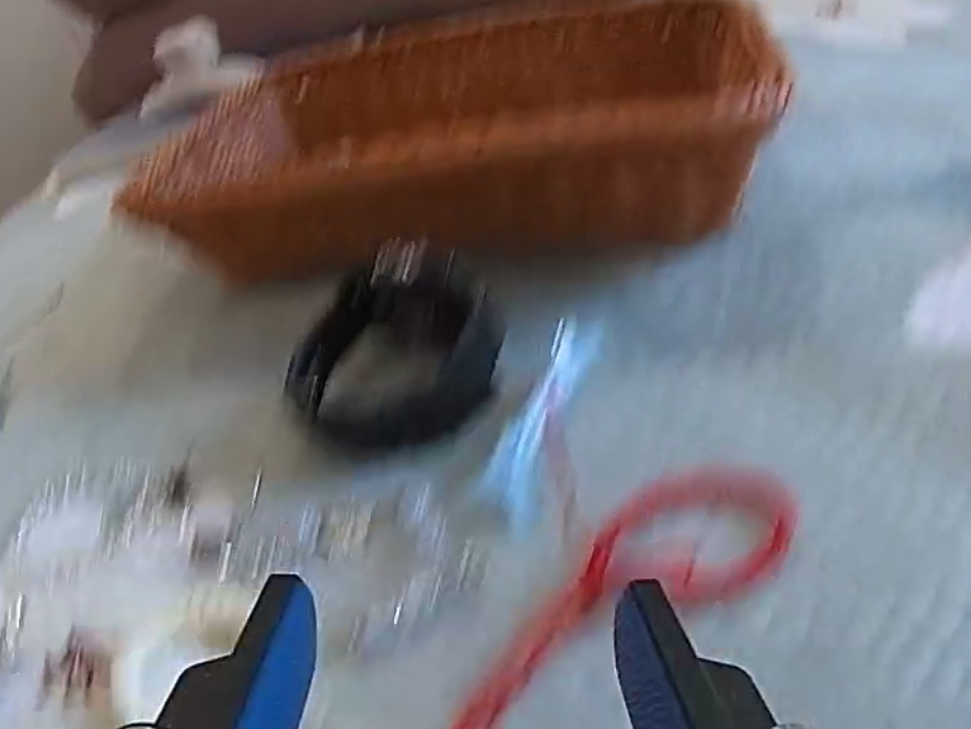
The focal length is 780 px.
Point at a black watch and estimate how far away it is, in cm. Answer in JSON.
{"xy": [410, 293], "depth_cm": 25.2}
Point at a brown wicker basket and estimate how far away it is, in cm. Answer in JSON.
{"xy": [269, 190], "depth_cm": 27.9}
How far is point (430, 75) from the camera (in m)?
0.411
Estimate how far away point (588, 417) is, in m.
0.238
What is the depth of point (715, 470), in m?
0.208
